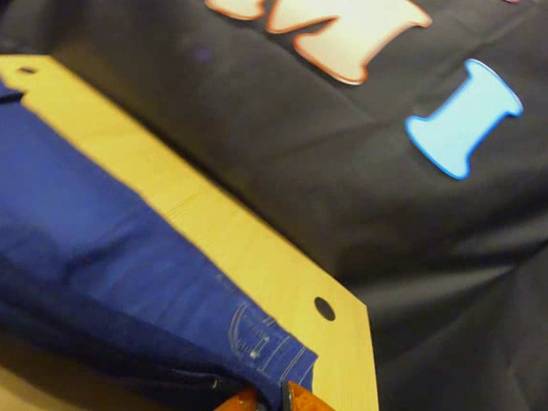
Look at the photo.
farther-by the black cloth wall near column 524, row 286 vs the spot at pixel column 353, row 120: 0.07 m
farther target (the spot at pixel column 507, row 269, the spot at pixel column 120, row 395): the spot at pixel column 507, row 269
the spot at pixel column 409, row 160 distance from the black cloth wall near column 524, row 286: 0.50 m
